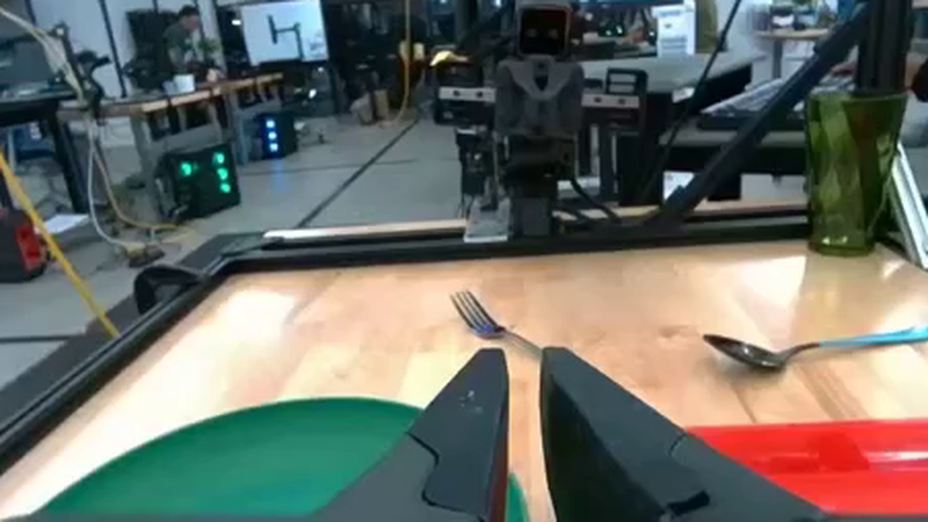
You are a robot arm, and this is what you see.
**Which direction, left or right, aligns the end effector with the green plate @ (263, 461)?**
left

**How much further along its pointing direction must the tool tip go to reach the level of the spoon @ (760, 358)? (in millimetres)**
320

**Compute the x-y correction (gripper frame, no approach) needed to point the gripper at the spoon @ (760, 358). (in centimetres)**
19.6 right and 15.9 down

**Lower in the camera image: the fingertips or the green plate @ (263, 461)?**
the green plate @ (263, 461)

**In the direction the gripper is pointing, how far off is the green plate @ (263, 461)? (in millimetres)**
232

